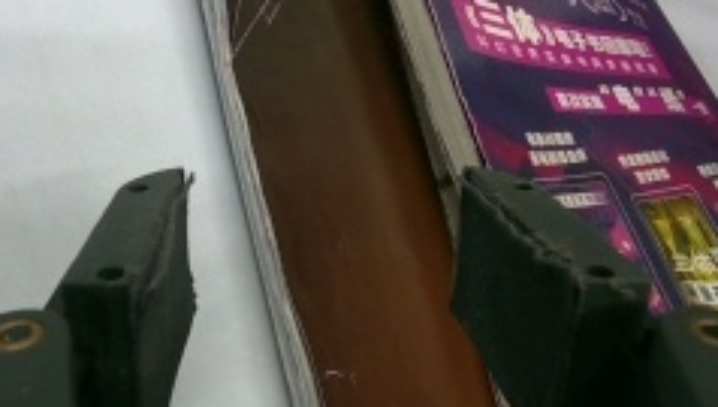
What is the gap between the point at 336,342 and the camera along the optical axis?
0.148 metres

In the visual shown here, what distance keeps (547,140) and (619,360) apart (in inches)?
5.59

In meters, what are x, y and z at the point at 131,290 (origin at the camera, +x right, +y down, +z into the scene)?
(-0.024, 0.009, 0.067)

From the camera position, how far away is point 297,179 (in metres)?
0.164

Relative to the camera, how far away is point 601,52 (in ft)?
0.883

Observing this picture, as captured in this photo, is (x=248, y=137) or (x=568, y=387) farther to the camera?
(x=248, y=137)

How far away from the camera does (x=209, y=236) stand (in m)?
0.148

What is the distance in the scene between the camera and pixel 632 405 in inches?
3.03

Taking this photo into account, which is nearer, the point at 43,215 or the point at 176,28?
the point at 43,215

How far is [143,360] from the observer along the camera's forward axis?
0.071m

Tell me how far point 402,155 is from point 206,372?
9.0 cm

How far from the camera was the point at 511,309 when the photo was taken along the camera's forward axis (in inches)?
3.53

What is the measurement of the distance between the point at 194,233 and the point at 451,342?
69mm

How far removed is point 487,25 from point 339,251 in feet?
0.349

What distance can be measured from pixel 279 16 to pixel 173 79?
0.139 feet

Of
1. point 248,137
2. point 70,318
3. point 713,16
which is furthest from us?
point 713,16

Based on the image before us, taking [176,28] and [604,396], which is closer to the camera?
[604,396]

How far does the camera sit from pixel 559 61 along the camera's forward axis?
245 millimetres

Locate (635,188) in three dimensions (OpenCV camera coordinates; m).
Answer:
(0.090, -0.005, 0.230)

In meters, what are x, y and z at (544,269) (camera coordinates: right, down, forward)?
(0.022, 0.008, 0.082)

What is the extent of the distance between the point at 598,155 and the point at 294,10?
11.1cm

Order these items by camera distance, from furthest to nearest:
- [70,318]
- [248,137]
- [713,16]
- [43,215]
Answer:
[713,16] > [248,137] > [43,215] > [70,318]

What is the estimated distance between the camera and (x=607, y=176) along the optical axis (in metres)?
0.224
